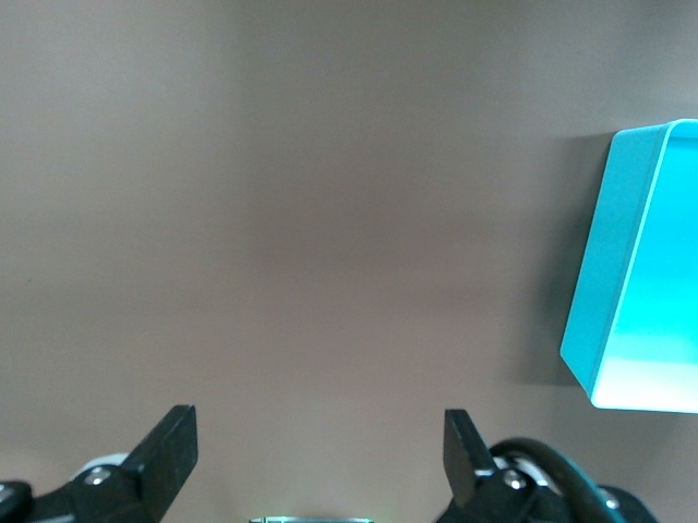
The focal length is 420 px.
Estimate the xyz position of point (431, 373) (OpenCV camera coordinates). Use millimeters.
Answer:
(110, 152, 582)

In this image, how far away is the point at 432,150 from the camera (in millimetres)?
495

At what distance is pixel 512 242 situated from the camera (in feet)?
1.73

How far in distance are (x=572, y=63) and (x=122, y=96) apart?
50.6 centimetres

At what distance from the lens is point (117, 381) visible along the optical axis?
0.58 m

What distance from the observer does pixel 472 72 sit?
46.9 centimetres

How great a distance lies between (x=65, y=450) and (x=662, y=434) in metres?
0.88

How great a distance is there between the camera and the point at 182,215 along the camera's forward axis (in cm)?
51.3

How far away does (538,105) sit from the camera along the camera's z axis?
48.0 cm

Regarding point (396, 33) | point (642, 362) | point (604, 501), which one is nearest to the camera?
point (604, 501)

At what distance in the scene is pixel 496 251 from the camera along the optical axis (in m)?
0.53

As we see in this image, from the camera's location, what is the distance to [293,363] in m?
0.58

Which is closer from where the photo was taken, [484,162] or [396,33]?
[396,33]

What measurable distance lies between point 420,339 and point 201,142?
369 millimetres

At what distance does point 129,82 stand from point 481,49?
15.50 inches

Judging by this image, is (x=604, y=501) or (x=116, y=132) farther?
(x=116, y=132)

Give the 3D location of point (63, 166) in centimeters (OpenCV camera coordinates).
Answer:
(-34.1, -11.5, 49.5)
